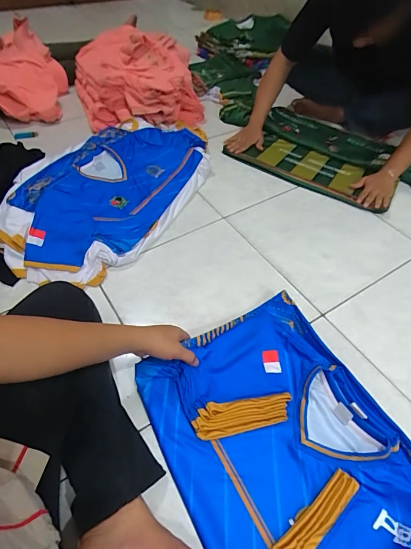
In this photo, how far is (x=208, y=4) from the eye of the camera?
1906 millimetres

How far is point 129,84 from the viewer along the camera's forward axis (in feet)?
3.72

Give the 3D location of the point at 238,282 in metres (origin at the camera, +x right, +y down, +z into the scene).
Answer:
(0.081, 0.020, 0.871)

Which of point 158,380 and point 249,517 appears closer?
point 249,517

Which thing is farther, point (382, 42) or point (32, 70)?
point (32, 70)

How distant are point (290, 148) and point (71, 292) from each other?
908 millimetres

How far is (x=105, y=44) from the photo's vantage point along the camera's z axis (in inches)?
49.72

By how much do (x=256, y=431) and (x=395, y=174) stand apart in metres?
0.89

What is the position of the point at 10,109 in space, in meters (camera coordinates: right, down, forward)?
(-0.660, -0.557, 1.189)

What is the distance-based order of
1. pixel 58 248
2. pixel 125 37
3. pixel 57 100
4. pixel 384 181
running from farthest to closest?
pixel 57 100, pixel 125 37, pixel 384 181, pixel 58 248

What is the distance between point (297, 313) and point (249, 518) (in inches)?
15.70

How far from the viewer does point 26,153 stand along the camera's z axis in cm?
111.0

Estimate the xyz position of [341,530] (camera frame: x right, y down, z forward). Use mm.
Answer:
(212, 399, 555)

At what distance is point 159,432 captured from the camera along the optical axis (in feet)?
2.09

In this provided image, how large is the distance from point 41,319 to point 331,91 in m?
1.21

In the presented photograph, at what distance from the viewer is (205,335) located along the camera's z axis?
72.2 cm

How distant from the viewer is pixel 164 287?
2.779ft

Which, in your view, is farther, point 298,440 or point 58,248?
point 58,248

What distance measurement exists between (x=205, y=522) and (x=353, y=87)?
4.259ft

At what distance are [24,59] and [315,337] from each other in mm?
1364

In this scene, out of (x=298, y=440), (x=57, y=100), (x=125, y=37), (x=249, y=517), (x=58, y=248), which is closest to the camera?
(x=249, y=517)

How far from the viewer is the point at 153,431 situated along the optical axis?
2.133 ft

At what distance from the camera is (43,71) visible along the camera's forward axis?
1.27 meters
